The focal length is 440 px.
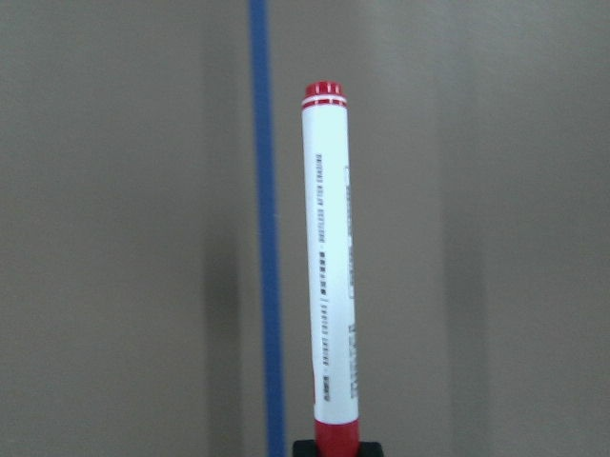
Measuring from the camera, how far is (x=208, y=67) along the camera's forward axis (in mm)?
238

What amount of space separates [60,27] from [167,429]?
223mm

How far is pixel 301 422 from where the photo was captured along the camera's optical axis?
0.762 ft

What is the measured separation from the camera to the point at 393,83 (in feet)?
0.785

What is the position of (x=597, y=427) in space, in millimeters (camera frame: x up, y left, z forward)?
(-106, -157, 236)

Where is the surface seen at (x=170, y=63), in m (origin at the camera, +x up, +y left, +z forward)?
(0.090, 0.072, 0.237)

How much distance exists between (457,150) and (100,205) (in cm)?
19.3

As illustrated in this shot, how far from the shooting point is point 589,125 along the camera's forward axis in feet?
0.790

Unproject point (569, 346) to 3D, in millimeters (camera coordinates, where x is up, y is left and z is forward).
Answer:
(-62, -142, 237)

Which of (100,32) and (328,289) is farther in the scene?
(100,32)

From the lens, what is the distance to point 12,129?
234 mm

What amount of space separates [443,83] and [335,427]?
7.46 inches

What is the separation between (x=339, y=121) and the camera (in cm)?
12.6

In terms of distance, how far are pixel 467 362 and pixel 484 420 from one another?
32 millimetres

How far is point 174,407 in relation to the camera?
0.232 m

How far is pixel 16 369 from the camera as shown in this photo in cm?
23.0

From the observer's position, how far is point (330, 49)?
9.43 inches

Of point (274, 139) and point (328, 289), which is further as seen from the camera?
point (274, 139)

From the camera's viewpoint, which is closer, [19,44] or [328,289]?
[328,289]

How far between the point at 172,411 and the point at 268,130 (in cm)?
15.7

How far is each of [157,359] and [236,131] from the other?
0.418 ft
